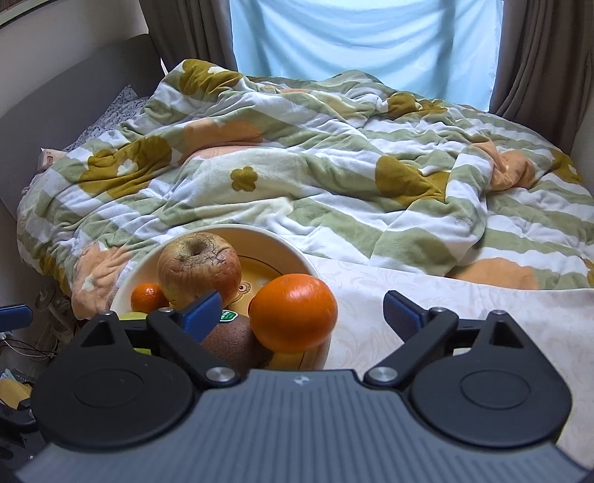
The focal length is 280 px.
In three-dimensional space, how far apart are the white cloth at (x=353, y=344) and the large orange at (x=293, y=312), in centimetres? A rough figure will do.
Estimated: 8 cm.
Tell me how wide the large orange at (x=293, y=312) is. (in centimetres) A rough figure will do.
6 cm
